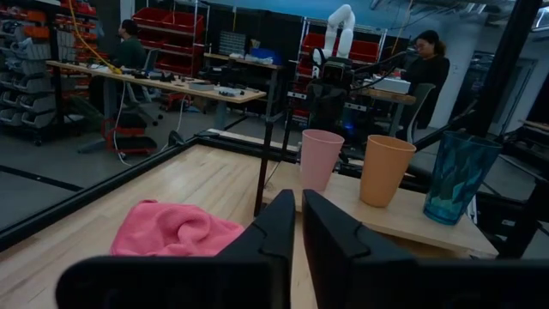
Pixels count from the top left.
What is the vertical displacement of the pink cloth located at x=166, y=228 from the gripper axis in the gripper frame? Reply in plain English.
Estimate: 178 millimeters down.
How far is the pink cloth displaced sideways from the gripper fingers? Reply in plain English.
170 millimeters to the left, more or less.
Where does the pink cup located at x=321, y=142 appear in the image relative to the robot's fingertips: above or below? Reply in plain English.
In the image, the pink cup located at x=321, y=142 is above the robot's fingertips.
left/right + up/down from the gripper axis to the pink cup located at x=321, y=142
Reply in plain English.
The alignment correction needed for the pink cup located at x=321, y=142 in the end effector's frame is 70 millimeters to the right and 93 millimeters down.
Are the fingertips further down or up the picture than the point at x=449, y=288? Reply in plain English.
In the picture, the fingertips appear further up.
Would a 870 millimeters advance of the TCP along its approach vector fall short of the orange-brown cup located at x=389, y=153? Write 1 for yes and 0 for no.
0
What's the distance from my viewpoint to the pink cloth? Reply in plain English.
About 400 millimeters from the camera.
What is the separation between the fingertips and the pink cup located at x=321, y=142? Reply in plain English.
Around 407 millimeters, I'd say.
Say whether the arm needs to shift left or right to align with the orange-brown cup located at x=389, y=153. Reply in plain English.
Should be right.
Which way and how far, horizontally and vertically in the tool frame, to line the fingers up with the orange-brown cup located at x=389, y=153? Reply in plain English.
Move the gripper 184 millimeters to the right and 101 millimeters down.
